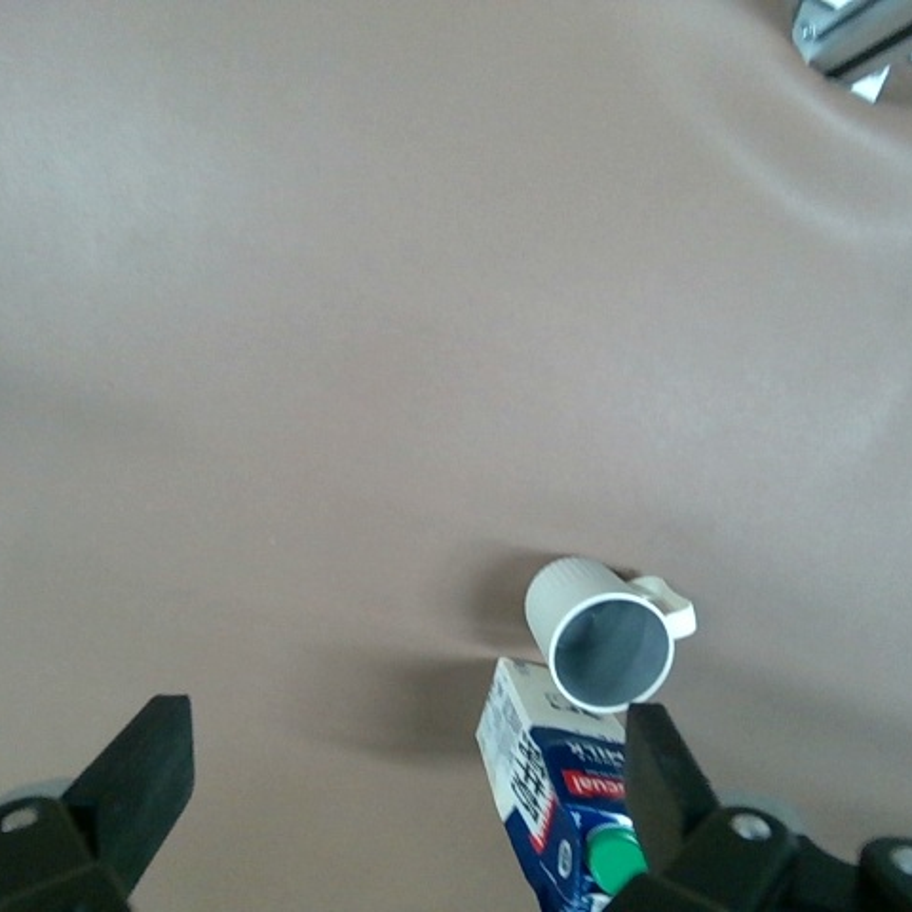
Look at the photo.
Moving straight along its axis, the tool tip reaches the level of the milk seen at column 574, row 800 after 9.0 inches.
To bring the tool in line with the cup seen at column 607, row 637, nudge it right.
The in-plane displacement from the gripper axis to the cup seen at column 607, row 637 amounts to 4.7 inches right and 3.7 inches down.
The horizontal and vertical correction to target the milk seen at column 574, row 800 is 3.0 inches right and 5.7 inches down.
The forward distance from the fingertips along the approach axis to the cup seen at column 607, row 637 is 14.2 inches.
